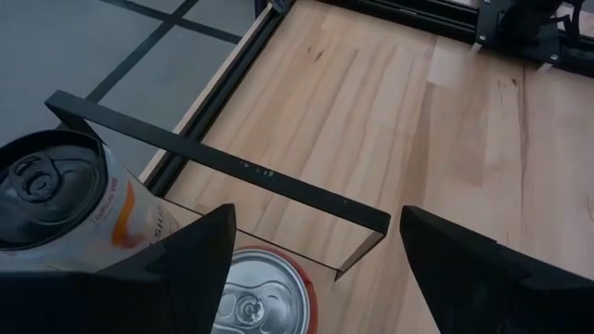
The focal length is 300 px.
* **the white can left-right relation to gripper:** Left.
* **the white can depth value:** 12cm.
